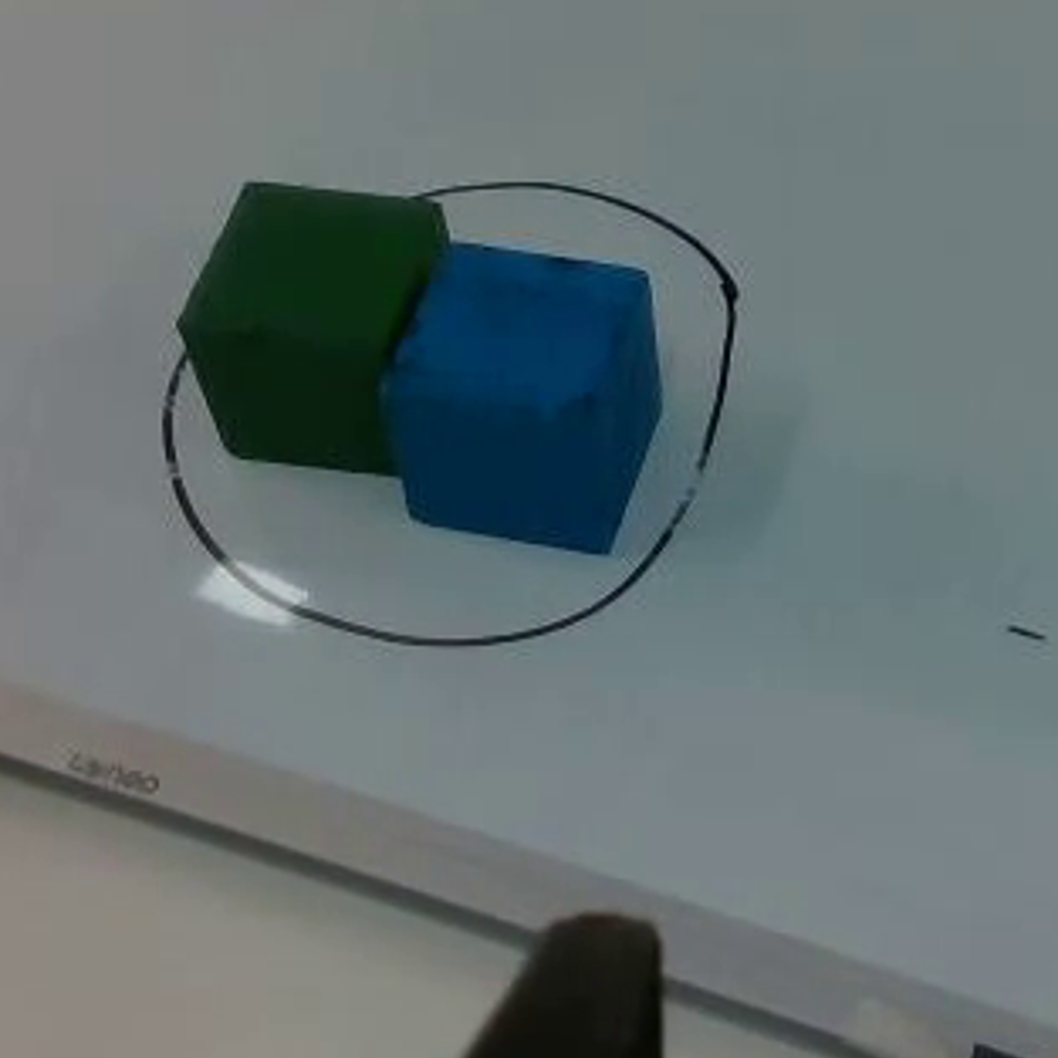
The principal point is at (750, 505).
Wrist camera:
Compute the position of the circle relative to the camera in centimetres. Axis convention: x right, y down, z forward.
Answer: (-6.8, 2.9, 47.4)
